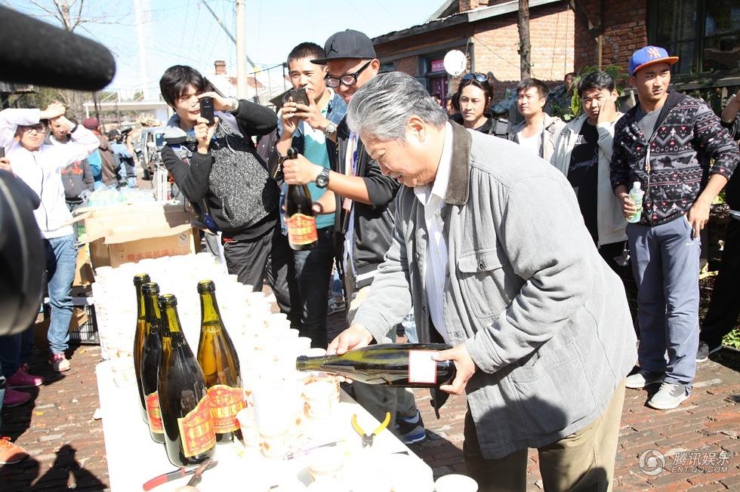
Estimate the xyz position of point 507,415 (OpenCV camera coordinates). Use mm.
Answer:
(498, 612, 1956)

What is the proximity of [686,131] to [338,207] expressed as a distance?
248 centimetres

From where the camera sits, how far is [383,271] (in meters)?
2.41

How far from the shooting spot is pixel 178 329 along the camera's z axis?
1872 mm

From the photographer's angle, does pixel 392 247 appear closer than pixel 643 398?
Yes

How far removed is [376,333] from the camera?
7.15 feet

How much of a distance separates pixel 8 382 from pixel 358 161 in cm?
410

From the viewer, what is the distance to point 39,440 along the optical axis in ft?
13.8

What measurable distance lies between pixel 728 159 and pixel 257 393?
11.8 feet

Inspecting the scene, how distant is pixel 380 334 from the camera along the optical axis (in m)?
2.20

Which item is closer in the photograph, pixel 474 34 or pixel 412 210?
pixel 412 210

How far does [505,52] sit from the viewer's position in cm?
1531

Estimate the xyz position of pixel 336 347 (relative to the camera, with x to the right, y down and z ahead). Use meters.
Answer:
(-0.13, 0.38, 2.05)

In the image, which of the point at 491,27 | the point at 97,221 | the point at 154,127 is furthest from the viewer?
the point at 154,127

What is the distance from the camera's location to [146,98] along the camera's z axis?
5856 cm

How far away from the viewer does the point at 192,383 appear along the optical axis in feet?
5.93

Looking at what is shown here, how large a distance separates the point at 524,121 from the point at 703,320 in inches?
98.7

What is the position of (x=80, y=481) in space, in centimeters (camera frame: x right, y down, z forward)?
(-195, 158, 364)

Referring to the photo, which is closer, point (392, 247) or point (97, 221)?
point (392, 247)

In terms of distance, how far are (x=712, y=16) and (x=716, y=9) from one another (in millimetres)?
120

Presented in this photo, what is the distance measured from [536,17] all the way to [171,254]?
1347 centimetres

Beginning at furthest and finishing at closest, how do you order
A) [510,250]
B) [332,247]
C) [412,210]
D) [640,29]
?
[640,29], [332,247], [412,210], [510,250]

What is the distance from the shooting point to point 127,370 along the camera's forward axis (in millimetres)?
2309
